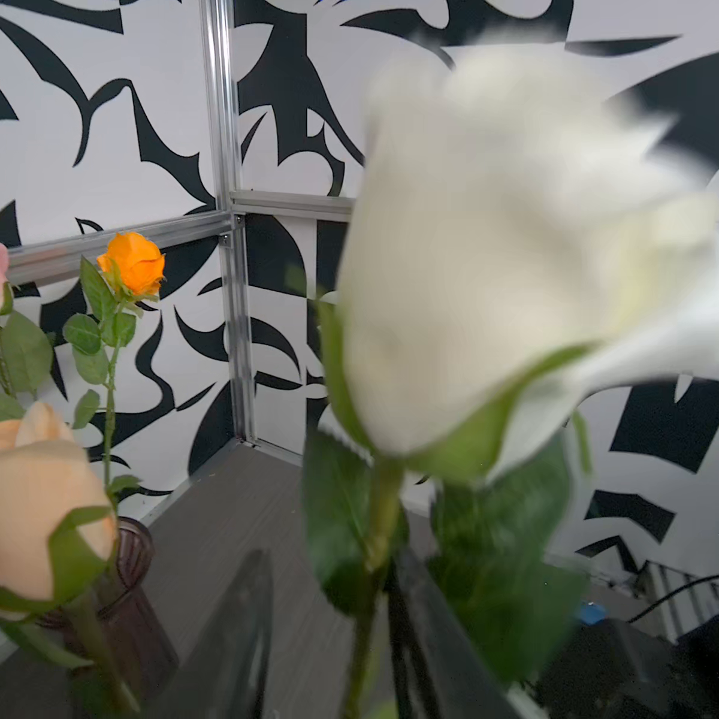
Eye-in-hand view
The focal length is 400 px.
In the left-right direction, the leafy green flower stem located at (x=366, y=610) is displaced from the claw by 1 cm to the right.
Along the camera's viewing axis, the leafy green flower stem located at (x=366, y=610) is 10 cm out.
